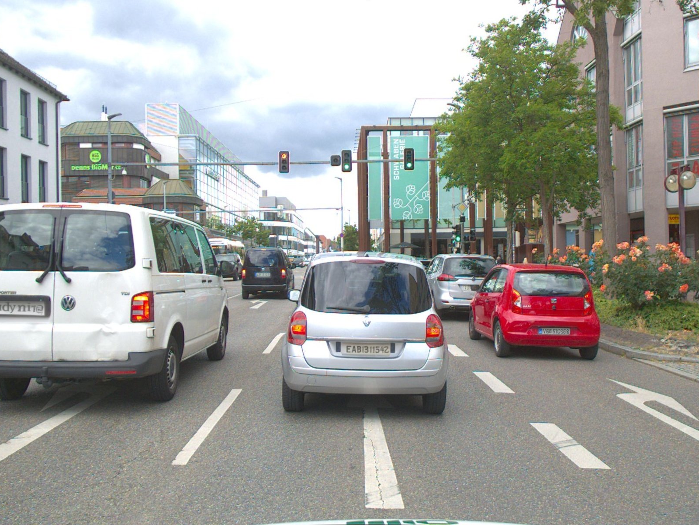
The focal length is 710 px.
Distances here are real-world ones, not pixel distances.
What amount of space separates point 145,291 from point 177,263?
1179 mm

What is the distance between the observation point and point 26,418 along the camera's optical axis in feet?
21.6

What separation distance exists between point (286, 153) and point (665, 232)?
17.6 metres

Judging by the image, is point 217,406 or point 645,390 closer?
point 217,406

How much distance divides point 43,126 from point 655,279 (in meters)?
34.6

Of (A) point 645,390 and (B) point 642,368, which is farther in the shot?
(B) point 642,368

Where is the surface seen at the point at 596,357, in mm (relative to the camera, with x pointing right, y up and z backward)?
(3952, -1444, -11217)

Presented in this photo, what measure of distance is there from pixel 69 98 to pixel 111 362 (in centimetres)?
3863

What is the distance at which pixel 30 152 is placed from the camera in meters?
36.8

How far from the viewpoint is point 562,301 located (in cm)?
1099

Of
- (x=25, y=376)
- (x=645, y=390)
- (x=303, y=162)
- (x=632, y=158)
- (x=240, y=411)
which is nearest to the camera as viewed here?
(x=25, y=376)

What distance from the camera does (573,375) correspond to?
949 centimetres

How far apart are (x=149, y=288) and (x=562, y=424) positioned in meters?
4.10

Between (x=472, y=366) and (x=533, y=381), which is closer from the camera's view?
(x=533, y=381)

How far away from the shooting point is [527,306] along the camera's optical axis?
11032 millimetres

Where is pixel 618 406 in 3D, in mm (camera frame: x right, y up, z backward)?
(2884, -1471, -7499)

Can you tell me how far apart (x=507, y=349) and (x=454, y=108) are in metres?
21.5

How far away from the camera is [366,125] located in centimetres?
6461

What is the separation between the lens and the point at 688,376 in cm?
963

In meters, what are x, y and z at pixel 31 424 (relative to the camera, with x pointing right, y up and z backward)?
(-2.87, -1.39, -6.43)

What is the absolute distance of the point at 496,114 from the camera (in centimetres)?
2330

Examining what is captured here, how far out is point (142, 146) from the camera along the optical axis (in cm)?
7949

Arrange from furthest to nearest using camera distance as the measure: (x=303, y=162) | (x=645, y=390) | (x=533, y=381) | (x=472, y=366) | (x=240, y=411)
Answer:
(x=303, y=162)
(x=472, y=366)
(x=533, y=381)
(x=645, y=390)
(x=240, y=411)
